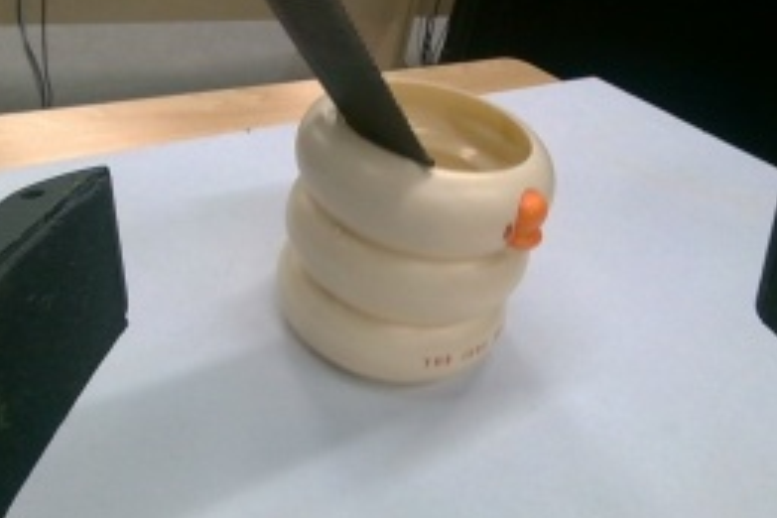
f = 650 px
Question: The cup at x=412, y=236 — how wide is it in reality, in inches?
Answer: 3.9 in.

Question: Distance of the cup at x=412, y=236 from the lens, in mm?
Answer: 223 mm.

